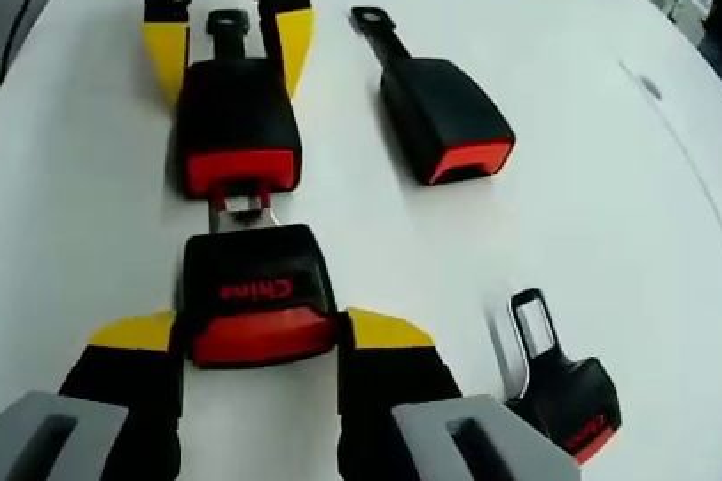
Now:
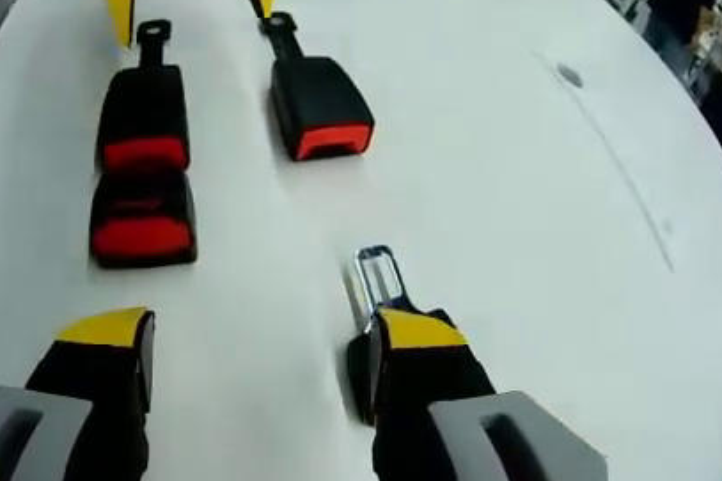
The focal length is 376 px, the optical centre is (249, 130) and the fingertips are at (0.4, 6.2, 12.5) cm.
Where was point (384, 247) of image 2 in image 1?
[536, 291]
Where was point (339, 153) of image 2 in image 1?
[471, 175]
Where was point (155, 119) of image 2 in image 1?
[248, 125]
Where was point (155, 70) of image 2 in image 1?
[238, 63]
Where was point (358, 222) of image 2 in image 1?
[502, 258]
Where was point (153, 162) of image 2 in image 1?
[253, 181]
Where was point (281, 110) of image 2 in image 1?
[406, 123]
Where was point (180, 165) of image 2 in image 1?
[287, 186]
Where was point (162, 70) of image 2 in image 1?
[247, 63]
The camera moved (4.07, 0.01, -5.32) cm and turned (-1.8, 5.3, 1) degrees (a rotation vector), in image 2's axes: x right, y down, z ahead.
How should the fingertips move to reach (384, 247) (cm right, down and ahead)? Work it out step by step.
In image 1: (536, 291)
Lens distortion: too large to triangulate
Estimated depth ≈ 18.3 cm
Right of the camera ≈ 7.1 cm
Down from the camera ≈ 6.2 cm
From the fingertips = (right, down, depth) - fingertips = (7.1, 6.2, 18.3) - (0.4, 6.2, 12.5) = (6.7, 0.0, 5.8) cm
Would the fingertips close on that exact spot? no
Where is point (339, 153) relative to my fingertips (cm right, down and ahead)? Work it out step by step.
In image 1: (471, 175)
Lens distortion: too large to triangulate
Estimated depth ≈ 22.4 cm
Right of the camera = (x - centre x) × depth / focal length = (339 - 249) × 22.4 / 376 = 5.4 cm
Down from the camera = (y - centre y) × depth / focal length = (153 - 130) × 22.4 / 376 = 1.4 cm
From the fingertips = (right, down, depth) - fingertips = (5.4, 1.4, 22.4) - (0.4, 6.2, 12.5) = (5.0, -4.8, 9.9) cm
Would the fingertips close on that exact spot? no
